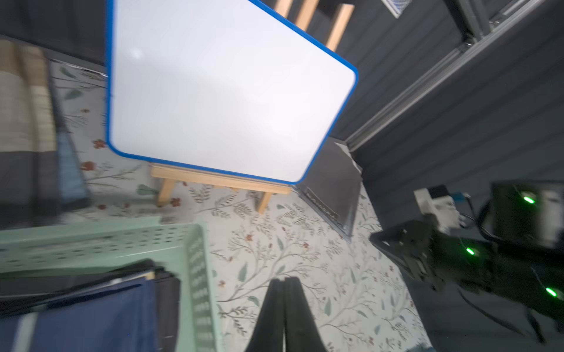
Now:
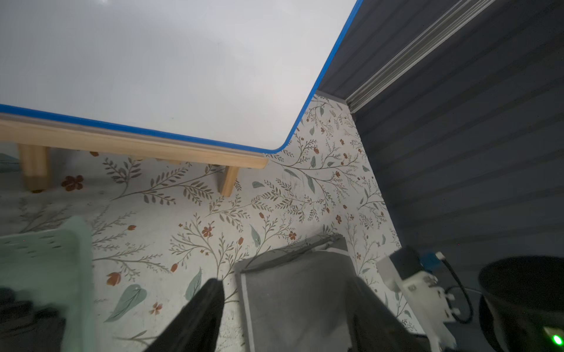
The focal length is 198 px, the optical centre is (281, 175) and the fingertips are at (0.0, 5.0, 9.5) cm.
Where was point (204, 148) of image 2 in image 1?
[254, 181]
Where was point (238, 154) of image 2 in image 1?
[274, 184]
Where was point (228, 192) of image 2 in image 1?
[262, 211]
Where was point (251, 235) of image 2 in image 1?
[277, 242]
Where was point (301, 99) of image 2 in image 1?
[313, 146]
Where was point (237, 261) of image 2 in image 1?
[269, 259]
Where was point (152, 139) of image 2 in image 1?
[229, 177]
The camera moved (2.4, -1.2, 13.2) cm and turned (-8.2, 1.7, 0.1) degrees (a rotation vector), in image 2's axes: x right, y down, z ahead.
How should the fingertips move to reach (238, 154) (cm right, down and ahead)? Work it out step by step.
In image 1: (274, 184)
Lens distortion: small
Corrected for the turn = (274, 184) rotated by (8.2, -1.7, -0.1) degrees = (268, 156)
Shift in x = 268 − 238 = 30 px
Pixels from centre = 268 − 281 = -13 px
Depth = (focal length × move right − pixels from centre × move ahead) / shift = (198 × 2.4 − (-13) × 13.2) / 30 = (475.2 − (-171.6)) / 30 = 646.8 / 30 = 21.6 cm
Right of the camera = (x − centre x) × depth / focal length = (238 − 281) × 21.6 / 198 = -4.7 cm
Down from the camera = (y − centre y) × depth / focal length = (154 − 175) × 21.6 / 198 = -2.3 cm
Offset = (right, down, depth) − fingertips = (-4.7, -2.3, 21.6) − (0.0, 5.0, 9.5) = (-4.7, -7.3, 12.1) cm
Is that point where the fingertips would close? no
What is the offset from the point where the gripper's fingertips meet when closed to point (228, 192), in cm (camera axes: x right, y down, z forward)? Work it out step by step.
In image 1: (262, 211)
Lens distortion: small
Corrected for the turn = (262, 211) rotated by (8.2, -1.7, -0.1) degrees = (256, 182)
Shift in x = 256 − 228 = 28 px
Pixels from centre = 256 − 281 = -25 px
Depth = (focal length × move right − pixels from centre × move ahead) / shift = (198 × 2.4 − (-25) × 13.2) / 28 = (475.2 − (-330)) / 28 = 805.2 / 28 = 28.8 cm
Right of the camera ≈ -7.8 cm
Down from the camera ≈ 2.3 cm
Offset = (right, down, depth) − fingertips = (-7.8, 2.3, 28.8) − (0.0, 5.0, 9.5) = (-7.8, -2.7, 19.3) cm
Is that point where the fingertips would close? no
